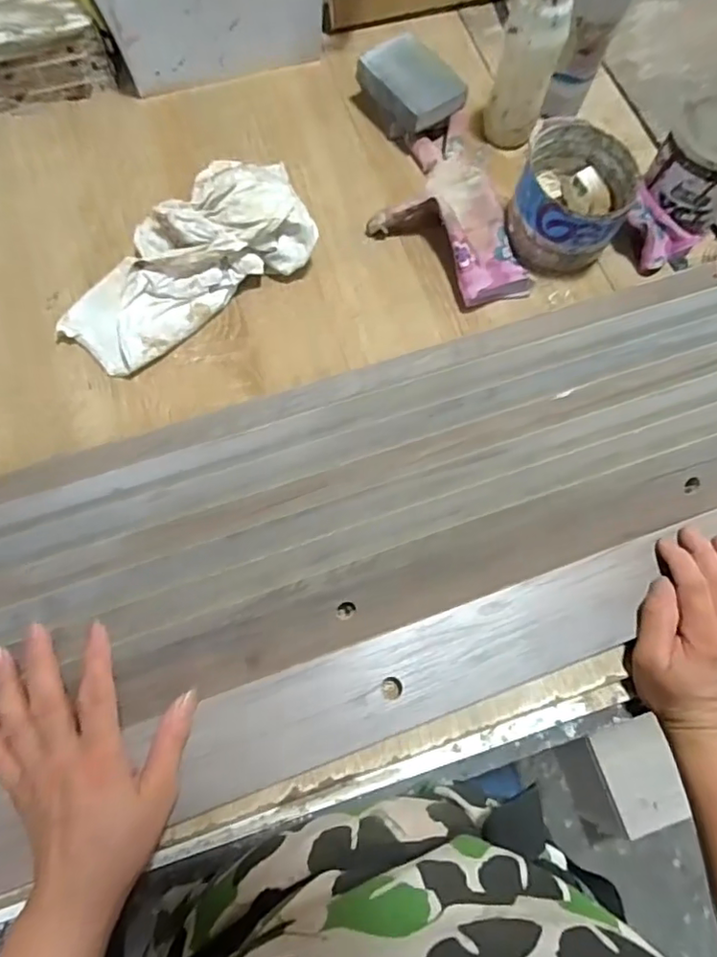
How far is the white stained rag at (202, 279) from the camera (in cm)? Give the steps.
Edges: (58, 339), (295, 189)
True size ≈ 25.3 cm
Apparent size = sqrt((295 - 58)^2 + (339 - 189)^2) = 280 px
Focal length ≈ 570 px
Distance from the camera = focal length * true size / apparent size = 570 * 25.3 / 280 = 51.5 cm
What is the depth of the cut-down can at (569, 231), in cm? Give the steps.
Edges: (570, 118), (570, 275)
True size ≈ 14.8 cm
Apparent size = 275 - 118 = 157 px
Distance from the camera = focal length * true size / apparent size = 570 * 14.8 / 157 = 53.7 cm
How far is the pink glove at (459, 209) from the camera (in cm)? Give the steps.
Edges: (406, 140), (474, 309)
True size ≈ 17.8 cm
Apparent size = sqrt((474 - 406)^2 + (309 - 140)^2) = 182 px
Distance from the camera = focal length * true size / apparent size = 570 * 17.8 / 182 = 55.7 cm
